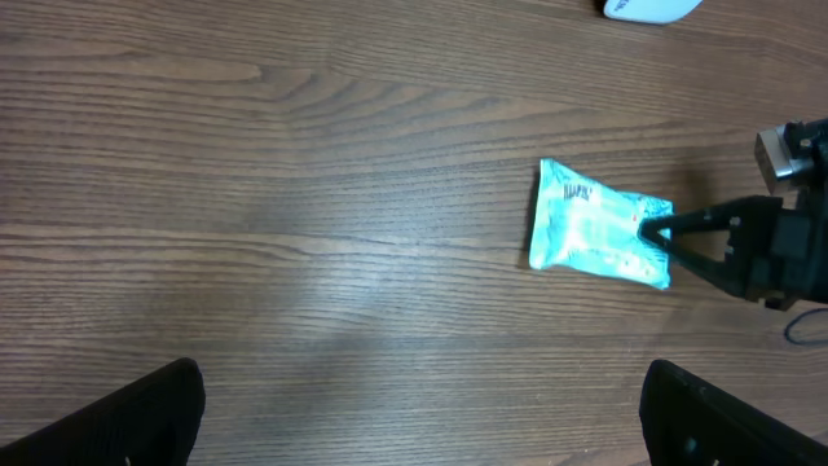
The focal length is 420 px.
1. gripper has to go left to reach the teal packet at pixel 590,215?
No.
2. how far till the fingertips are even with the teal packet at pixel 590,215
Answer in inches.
9.4 in.
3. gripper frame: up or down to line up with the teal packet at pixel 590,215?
Down.
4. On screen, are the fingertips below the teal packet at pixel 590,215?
Yes.
